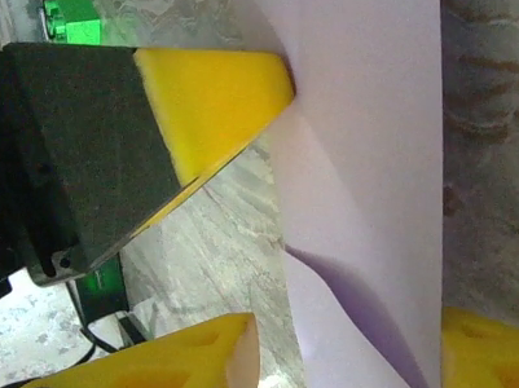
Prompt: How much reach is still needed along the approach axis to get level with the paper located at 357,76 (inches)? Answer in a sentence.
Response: For the fingertips to be even with the paper located at 357,76, the arm must advance 1.6 in.

